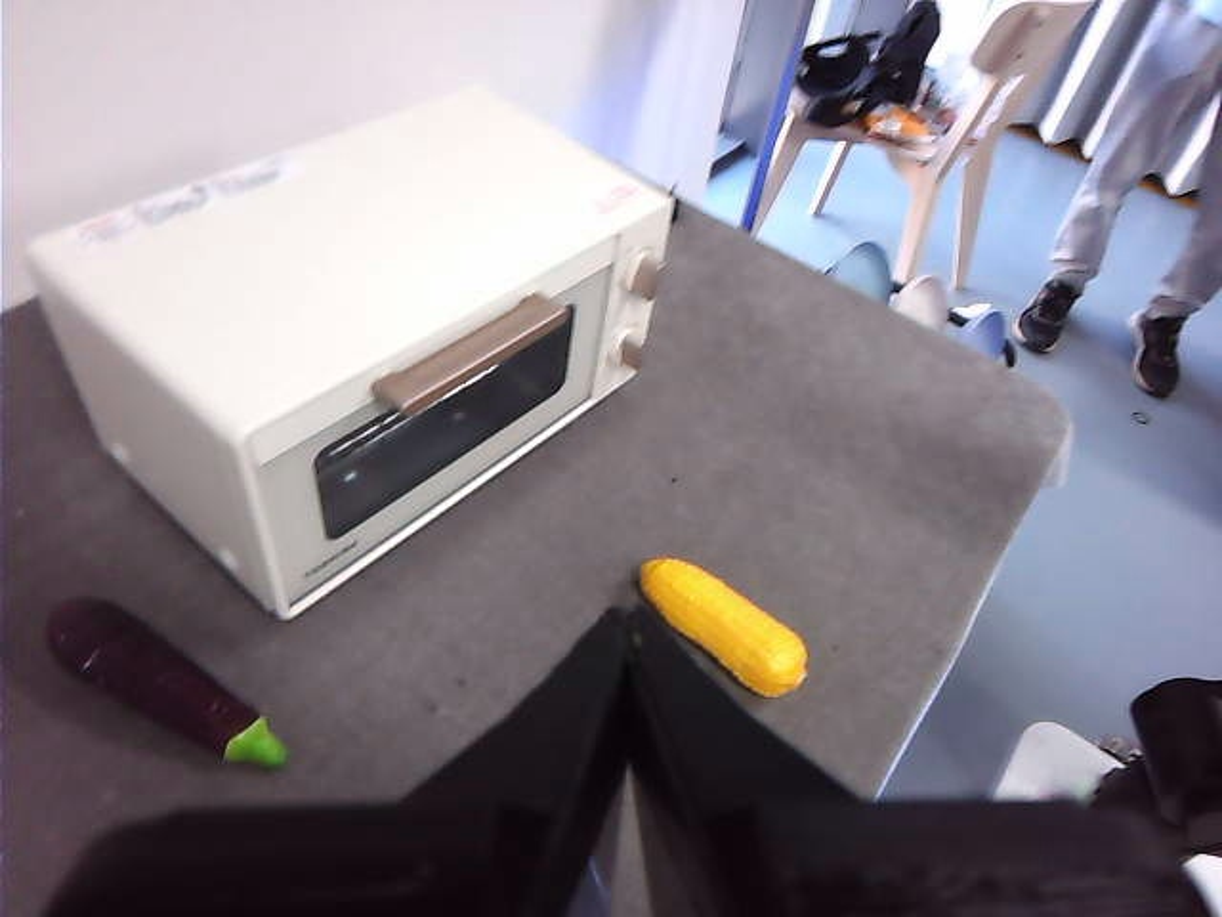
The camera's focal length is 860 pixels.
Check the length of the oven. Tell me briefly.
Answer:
About 39.2 cm, I think.
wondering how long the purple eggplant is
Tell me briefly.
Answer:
16.8 cm.
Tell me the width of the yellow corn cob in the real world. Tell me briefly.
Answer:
roughly 4.7 cm
